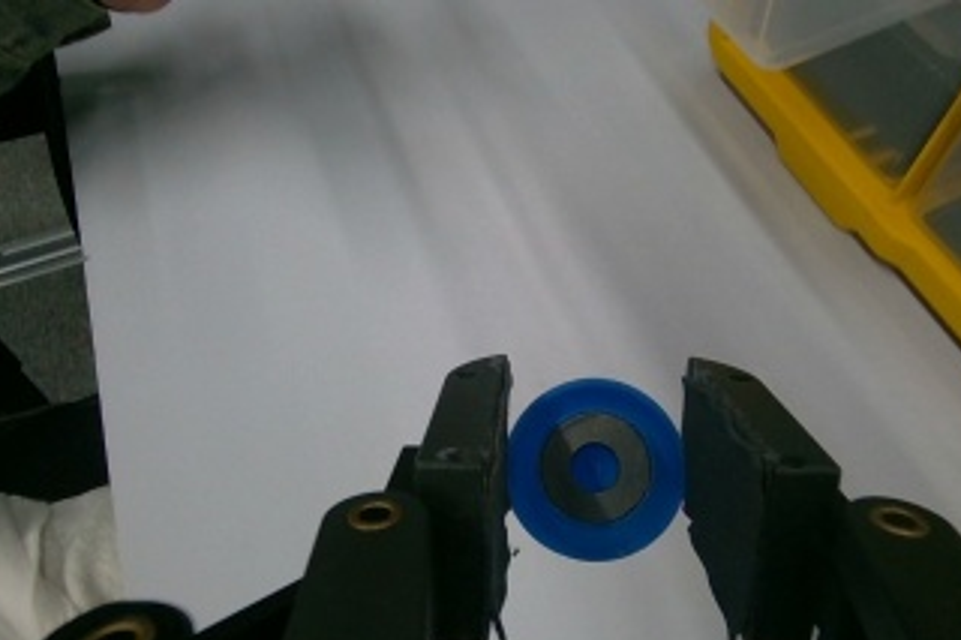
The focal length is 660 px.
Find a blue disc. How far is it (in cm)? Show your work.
Position in the image: (596, 473)
Edges: (596, 380), (596, 560)
Apparent span = 560 - 380 = 180 px
Real span ≈ 2.4 cm
Distance = focal length × real span / apparent span = 660 × 2.4 / 180 = 8.8 cm
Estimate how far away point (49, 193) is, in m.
1.203
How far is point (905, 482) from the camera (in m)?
0.247
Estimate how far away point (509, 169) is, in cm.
32.8
